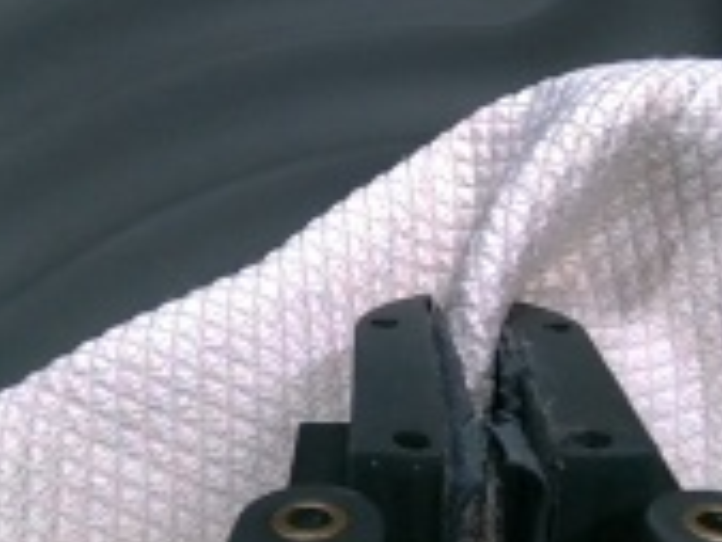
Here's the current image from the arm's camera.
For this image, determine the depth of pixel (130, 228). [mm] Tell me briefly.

Around 138 millimetres.

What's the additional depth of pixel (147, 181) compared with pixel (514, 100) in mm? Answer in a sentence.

Depth difference is 36 millimetres.

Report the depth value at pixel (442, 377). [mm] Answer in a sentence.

It's roughly 91 millimetres from the lens.

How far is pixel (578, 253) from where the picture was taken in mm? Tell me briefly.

Somewhere near 105 millimetres.

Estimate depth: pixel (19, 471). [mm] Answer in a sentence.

Its depth is about 95 millimetres.

